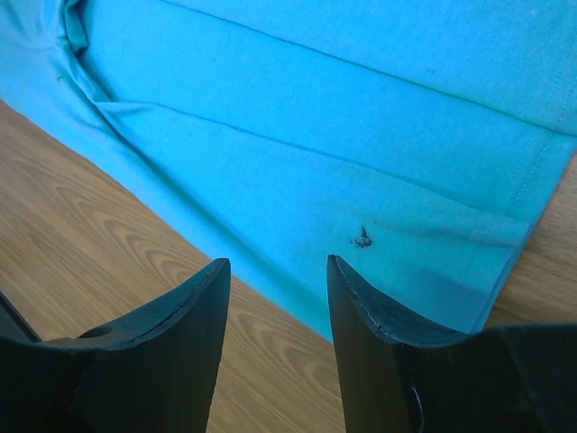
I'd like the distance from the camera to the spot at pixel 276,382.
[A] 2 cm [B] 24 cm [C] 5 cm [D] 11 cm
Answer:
[B] 24 cm
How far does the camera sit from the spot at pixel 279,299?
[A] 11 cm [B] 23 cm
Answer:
[B] 23 cm
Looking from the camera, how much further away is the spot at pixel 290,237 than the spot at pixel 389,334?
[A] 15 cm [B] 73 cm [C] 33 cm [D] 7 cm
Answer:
[A] 15 cm
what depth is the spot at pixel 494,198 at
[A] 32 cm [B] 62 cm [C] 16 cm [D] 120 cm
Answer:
[C] 16 cm
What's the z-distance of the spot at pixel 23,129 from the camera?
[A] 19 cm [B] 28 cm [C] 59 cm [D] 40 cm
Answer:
[D] 40 cm
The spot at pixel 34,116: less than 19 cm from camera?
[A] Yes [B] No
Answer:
[B] No
